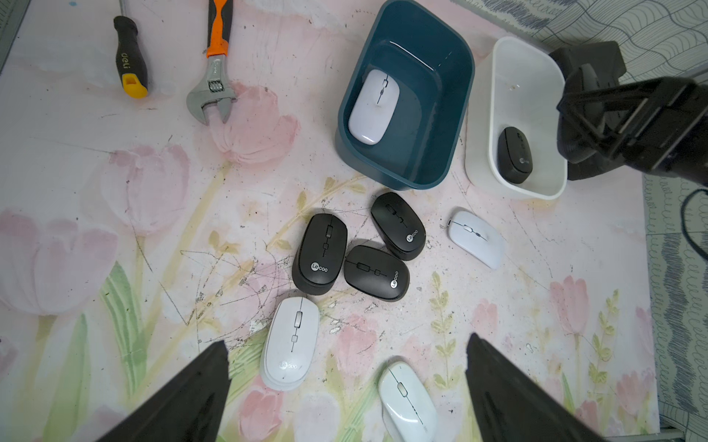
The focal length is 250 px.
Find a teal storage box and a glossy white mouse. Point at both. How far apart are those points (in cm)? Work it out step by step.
Teal storage box: pixel (414, 48), depth ≈ 40.5 cm
Glossy white mouse: pixel (470, 232), depth ≈ 38.6 cm
Offset in the image plane ≈ 29.2 cm
Depth offset = 40.5 − 38.6 = 1.9 cm
Straight-line distance = √(offset in the image plane² + depth offset²) = √(29.2² + 1.9²) = 29.3 cm
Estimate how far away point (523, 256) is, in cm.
44.5
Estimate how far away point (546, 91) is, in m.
0.45
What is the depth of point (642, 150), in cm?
21.9
